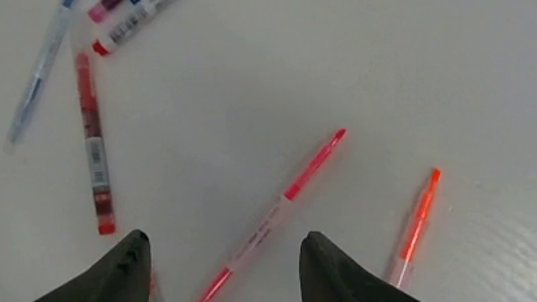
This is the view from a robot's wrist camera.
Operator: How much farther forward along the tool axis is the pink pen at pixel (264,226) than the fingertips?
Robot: 76 mm
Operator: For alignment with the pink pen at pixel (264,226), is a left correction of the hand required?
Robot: no
